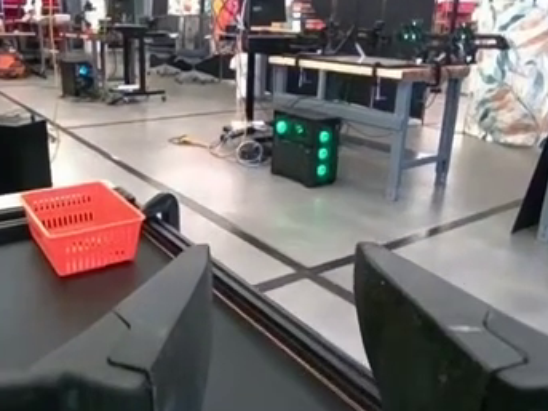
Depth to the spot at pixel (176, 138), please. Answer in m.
I'd say 4.44 meters.
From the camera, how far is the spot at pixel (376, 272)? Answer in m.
The camera is 0.09 meters from the spot at pixel (376, 272).
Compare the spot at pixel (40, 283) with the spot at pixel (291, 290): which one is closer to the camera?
The spot at pixel (40, 283) is the nearer one.
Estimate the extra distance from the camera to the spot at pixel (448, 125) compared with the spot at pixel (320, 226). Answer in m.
By about 0.74 meters.
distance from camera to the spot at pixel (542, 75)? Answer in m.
Approximately 4.08 meters.
